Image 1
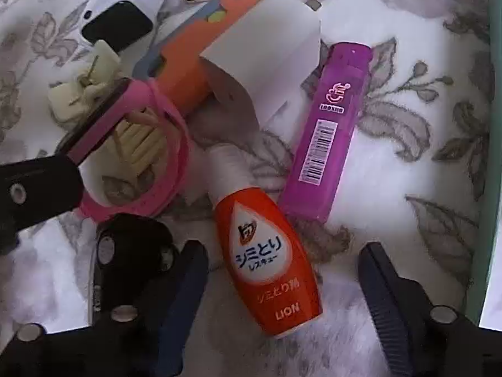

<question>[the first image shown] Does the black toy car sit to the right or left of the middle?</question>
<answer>left</answer>
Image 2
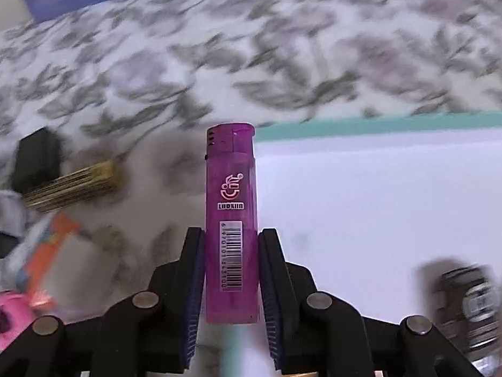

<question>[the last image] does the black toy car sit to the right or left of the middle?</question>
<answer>right</answer>
